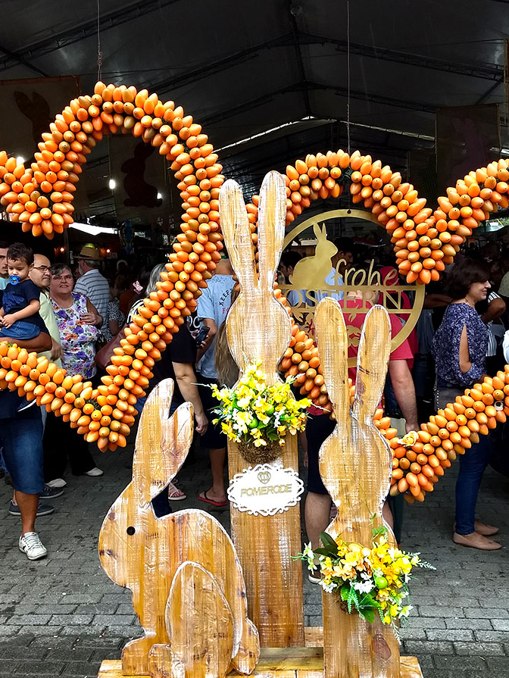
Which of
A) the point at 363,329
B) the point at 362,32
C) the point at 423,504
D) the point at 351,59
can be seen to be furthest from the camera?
the point at 351,59

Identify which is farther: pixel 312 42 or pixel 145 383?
pixel 312 42

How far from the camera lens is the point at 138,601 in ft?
8.94

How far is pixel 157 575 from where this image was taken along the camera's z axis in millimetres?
2718

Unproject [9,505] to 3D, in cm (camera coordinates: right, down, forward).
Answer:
(-174, 118, 480)

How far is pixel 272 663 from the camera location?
279 centimetres

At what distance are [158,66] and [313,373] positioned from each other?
9.93m

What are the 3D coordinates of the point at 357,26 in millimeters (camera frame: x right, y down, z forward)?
(1665, -5066, 10716)

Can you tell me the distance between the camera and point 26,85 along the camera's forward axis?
24.1 feet

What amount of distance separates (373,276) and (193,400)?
149cm

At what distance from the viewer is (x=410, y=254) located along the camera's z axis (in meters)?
2.87

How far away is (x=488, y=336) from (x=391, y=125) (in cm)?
1478

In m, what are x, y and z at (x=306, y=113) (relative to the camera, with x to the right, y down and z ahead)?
(1.44, -6.29, 18.47)

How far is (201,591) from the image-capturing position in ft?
8.71

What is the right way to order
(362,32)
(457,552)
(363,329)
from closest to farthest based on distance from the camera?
(363,329) → (457,552) → (362,32)

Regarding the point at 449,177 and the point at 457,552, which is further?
the point at 449,177

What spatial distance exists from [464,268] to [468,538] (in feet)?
5.20

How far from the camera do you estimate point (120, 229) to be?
13.7 meters

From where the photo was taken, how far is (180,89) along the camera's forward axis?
1271cm

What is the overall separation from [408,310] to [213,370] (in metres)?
1.95

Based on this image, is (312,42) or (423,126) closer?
(312,42)

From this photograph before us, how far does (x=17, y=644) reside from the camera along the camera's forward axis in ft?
10.3

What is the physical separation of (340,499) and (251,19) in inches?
397
